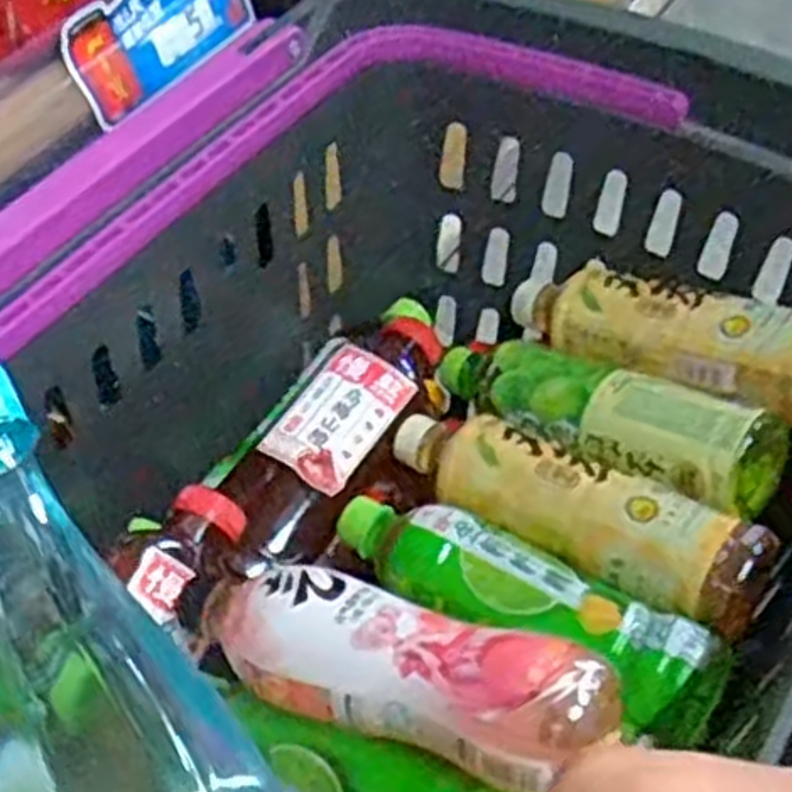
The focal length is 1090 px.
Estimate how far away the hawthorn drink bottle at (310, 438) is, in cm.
64.8
